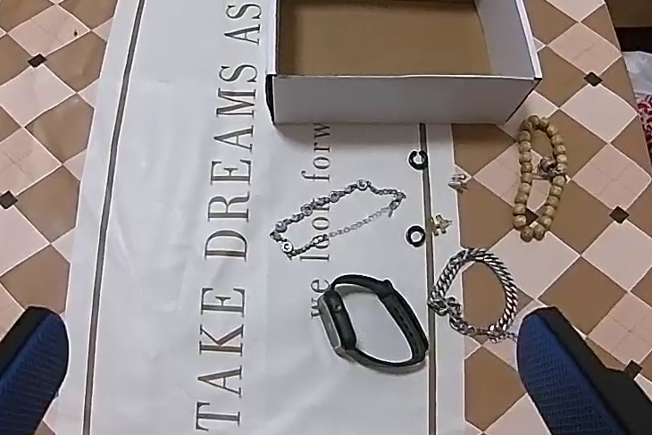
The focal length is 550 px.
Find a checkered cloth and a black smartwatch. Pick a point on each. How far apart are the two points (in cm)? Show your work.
Checkered cloth: pixel (4, 260), depth: about 35.3 cm
Black smartwatch: pixel (331, 304), depth: about 34.5 cm
Difference across the image: about 23.4 cm
Depth difference = 35.3 - 34.5 = 0.8 cm
Distance = sqrt(difference across the image^2 + depth difference^2) = sqrt(23.4^2 + 0.8^2) = 23.4 cm
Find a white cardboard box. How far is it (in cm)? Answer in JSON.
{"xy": [381, 29], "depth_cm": 42.5}
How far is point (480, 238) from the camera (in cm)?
36.2
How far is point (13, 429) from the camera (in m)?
0.08
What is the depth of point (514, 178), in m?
0.38
